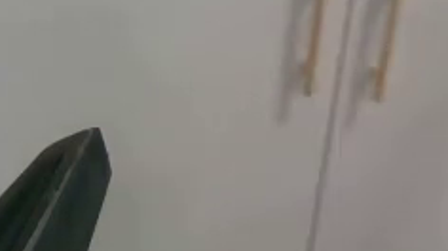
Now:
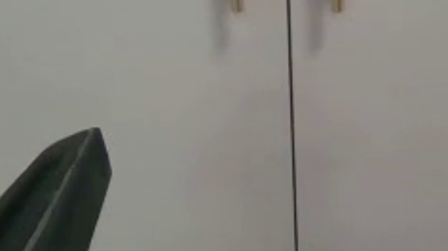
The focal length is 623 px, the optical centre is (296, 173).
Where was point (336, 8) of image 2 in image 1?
[376, 99]
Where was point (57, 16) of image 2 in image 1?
[158, 86]
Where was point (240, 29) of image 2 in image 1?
[297, 105]
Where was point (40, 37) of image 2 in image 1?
[139, 101]
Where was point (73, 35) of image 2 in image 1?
[166, 101]
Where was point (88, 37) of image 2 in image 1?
[178, 103]
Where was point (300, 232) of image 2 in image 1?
out of view
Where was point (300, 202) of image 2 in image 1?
[314, 237]
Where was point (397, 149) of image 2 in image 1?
[392, 197]
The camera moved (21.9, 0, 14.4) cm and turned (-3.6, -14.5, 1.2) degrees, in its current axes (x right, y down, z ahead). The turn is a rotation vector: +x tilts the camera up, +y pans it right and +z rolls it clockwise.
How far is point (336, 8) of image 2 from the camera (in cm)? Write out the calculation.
In image 1: (376, 99)
Lens distortion: small
With the camera's turn undone = (376, 99) rotated by (3.6, 14.5, -1.2) degrees = (545, 49)
Parallax in x = 545 - 336 = 209 px
Pixels from centre = 545 - 296 = 249 px
Depth = (focal length × move right - pixels from centre × move ahead) / parallax = (623 × 21.9 - 249 × 14.4) / 209 = (13643.7 - 3585.6) / 209 = 10058.1 / 209 = 48.1 cm
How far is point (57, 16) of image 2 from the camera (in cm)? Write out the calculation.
In image 1: (158, 86)
Lens distortion: small
With the camera's turn undone = (158, 86) rotated by (3.6, 14.5, -1.2) degrees = (315, 49)
Parallax in x = 315 - 57 = 258 px
Pixels from centre = 315 - 296 = 19 px
Depth = (focal length × move right - pixels from centre × move ahead) / parallax = (623 × 21.9 - 19 × 14.4) / 258 = (13643.7 - 273.6) / 258 = 13370.1 / 258 = 51.8 cm
